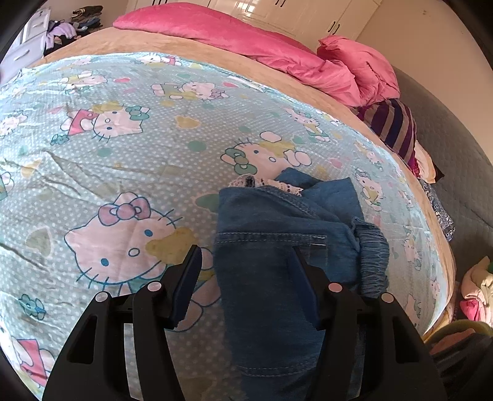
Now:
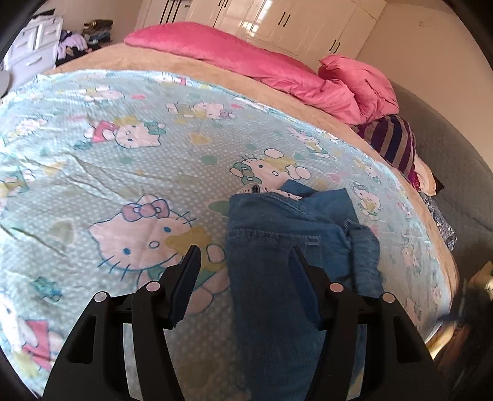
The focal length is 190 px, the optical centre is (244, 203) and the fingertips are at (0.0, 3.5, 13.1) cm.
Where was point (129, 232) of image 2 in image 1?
[106, 238]
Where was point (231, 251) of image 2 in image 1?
[222, 255]
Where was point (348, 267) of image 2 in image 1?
[355, 272]
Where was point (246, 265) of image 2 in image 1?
[240, 271]
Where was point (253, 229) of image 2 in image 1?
[247, 232]
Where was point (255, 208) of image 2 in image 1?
[249, 205]
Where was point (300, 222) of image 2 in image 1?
[301, 220]
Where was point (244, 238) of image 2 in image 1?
[237, 242]
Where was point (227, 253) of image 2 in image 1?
[216, 258]
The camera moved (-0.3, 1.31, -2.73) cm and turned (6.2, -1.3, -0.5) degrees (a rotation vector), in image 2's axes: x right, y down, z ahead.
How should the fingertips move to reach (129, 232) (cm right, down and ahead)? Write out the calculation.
Same point in image 1: (106, 238)
Lens distortion: too large to triangulate
Estimated depth ≈ 14.0 cm
Right of the camera ≈ -9.9 cm
Down from the camera ≈ 2.5 cm
Offset = (right, down, depth) − fingertips = (-9.9, 2.5, 14.0) − (0.0, 3.5, 13.1) = (-9.9, -1.0, 0.9) cm
Between the fingers? no
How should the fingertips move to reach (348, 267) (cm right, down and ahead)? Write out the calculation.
Same point in image 1: (355, 272)
Lens distortion: too large to triangulate
Estimated depth ≈ 14.1 cm
Right of the camera ≈ 9.0 cm
Down from the camera ≈ 5.6 cm
Offset = (right, down, depth) − fingertips = (9.0, 5.6, 14.1) − (0.0, 3.5, 13.1) = (9.0, 2.1, 1.0) cm
Between the fingers? no
